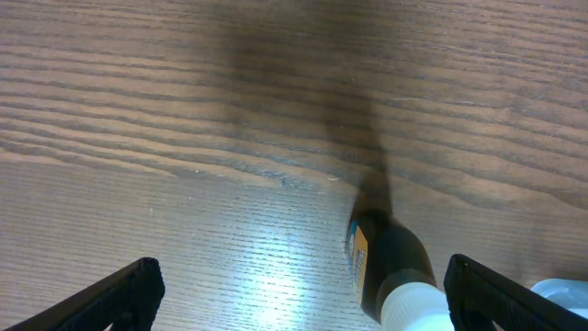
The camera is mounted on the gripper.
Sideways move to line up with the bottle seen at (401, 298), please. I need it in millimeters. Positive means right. 41
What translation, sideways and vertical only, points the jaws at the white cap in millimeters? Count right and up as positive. (43, -20)
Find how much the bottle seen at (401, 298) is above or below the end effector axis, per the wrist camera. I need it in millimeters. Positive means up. -23
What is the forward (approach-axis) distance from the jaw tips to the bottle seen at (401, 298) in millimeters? 9
